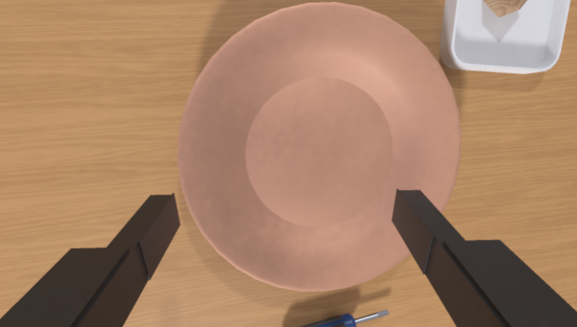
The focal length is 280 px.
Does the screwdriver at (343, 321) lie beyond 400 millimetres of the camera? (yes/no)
No

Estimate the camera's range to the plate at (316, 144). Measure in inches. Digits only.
8.7

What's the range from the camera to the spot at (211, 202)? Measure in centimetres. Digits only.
20.3

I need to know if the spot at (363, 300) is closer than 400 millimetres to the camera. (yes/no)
Yes

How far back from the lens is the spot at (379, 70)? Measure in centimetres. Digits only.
21.1

